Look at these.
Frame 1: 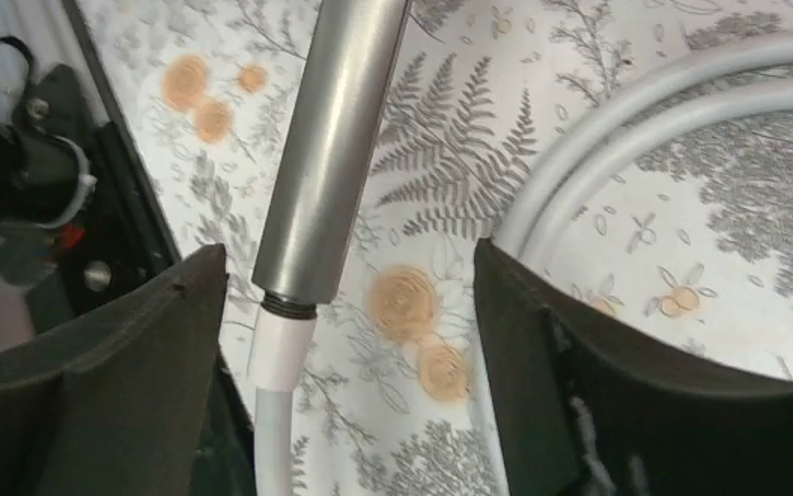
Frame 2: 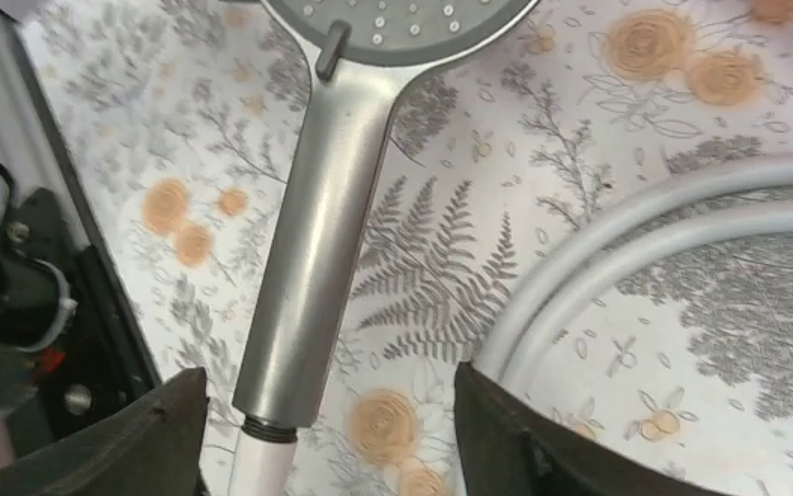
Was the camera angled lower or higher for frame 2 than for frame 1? higher
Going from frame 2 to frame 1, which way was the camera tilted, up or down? down
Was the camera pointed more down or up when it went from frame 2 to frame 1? down
